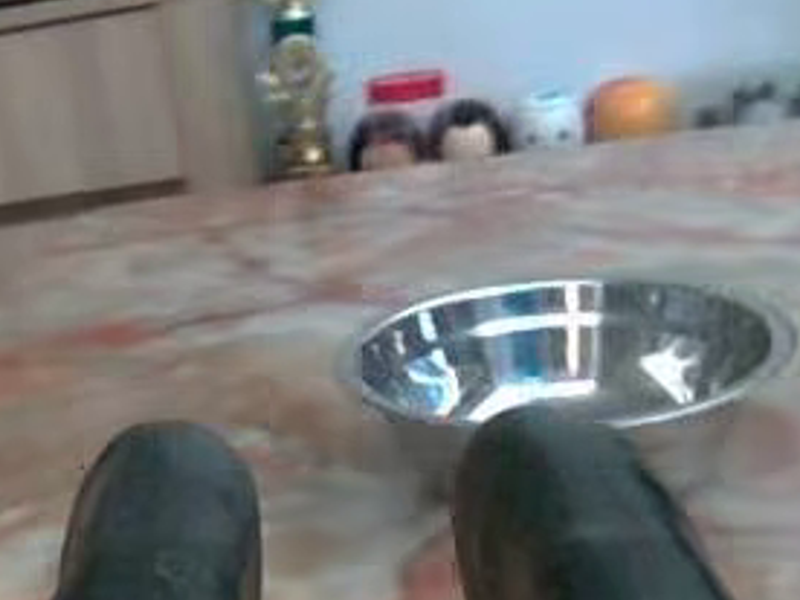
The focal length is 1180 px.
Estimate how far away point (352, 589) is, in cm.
35.0
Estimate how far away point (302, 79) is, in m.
1.47
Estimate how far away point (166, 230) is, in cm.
82.4
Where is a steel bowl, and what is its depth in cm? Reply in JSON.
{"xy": [572, 349], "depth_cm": 42.4}
